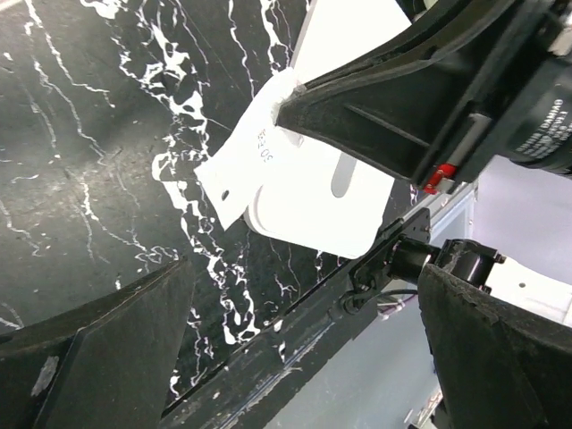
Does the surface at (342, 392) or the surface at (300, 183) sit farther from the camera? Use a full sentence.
Of the surface at (342, 392) and the surface at (300, 183), the camera is farther from the surface at (342, 392).
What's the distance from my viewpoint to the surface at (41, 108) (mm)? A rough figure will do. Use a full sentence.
Relative to the camera, the surface at (41, 108) sits at a depth of 238 millimeters.
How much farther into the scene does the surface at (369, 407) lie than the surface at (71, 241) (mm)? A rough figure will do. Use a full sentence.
From the camera, the surface at (369, 407) is more distant than the surface at (71, 241) by 375 millimeters.
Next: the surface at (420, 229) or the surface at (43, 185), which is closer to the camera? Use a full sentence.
Between the surface at (420, 229) and the surface at (43, 185), the one that comes first in depth is the surface at (43, 185).
